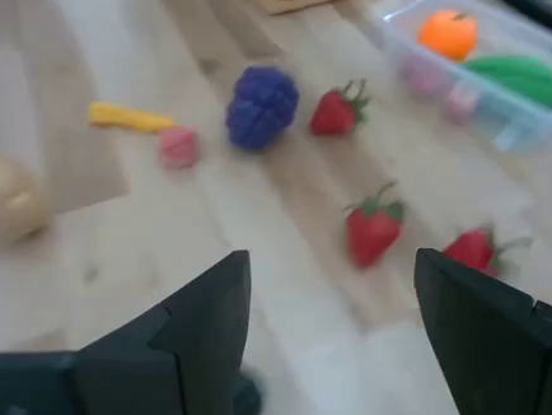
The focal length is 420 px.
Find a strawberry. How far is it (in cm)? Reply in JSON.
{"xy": [337, 113], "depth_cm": 31.3}
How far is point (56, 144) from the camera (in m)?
0.291
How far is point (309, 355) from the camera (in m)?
0.218
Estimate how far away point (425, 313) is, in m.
0.099
